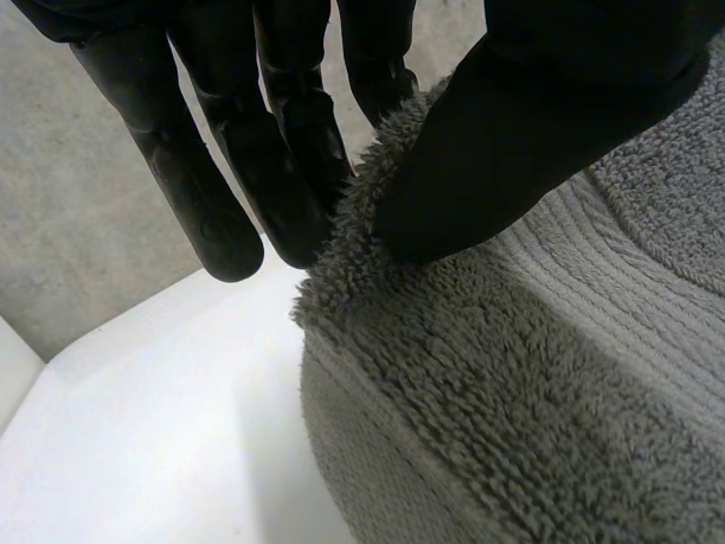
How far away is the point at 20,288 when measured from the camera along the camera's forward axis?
0.54 meters

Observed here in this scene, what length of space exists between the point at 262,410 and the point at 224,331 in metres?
0.14

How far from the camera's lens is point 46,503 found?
12.23 inches

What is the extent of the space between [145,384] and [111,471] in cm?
9.6

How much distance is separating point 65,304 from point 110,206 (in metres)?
0.14

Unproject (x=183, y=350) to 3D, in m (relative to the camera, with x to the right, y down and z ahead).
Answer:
(-0.163, 0.071, 0.421)

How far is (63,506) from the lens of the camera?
0.981 ft

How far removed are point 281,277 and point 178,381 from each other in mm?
139

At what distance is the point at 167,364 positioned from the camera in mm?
410

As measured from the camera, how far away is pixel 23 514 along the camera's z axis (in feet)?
1.01

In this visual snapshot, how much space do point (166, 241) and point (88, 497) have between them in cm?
34.6

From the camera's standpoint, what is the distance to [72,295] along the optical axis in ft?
1.85

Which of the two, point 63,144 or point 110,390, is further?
point 63,144

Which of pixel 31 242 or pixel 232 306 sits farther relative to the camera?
pixel 31 242

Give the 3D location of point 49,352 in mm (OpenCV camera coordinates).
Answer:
(-387, 100, 566)

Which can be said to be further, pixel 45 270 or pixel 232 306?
pixel 45 270

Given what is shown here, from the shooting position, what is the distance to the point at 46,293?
55.4 centimetres

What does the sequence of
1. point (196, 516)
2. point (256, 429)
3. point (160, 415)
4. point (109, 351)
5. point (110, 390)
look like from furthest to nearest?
point (109, 351) → point (110, 390) → point (160, 415) → point (256, 429) → point (196, 516)

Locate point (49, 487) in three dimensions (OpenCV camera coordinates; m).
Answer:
(-0.223, 0.153, 0.325)

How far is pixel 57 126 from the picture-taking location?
20.04 inches

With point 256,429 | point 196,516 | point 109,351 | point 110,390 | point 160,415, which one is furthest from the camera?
point 109,351

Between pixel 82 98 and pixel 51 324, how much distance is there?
0.27 meters

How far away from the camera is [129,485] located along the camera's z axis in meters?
0.29
